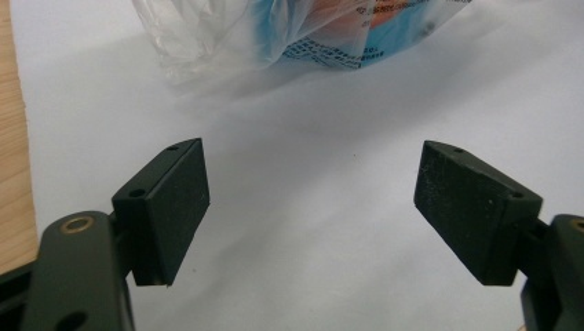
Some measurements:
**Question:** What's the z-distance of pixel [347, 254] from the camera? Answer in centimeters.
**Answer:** Maybe 13.2 centimeters.

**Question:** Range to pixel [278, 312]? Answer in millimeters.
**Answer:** About 117 millimeters from the camera.

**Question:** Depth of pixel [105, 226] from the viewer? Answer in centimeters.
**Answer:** I'd say 6.7 centimeters.

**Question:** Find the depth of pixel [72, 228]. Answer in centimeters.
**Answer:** Depth: 6.9 centimeters.

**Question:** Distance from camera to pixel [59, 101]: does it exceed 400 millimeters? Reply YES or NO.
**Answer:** NO.

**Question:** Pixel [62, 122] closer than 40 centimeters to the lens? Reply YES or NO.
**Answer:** YES.

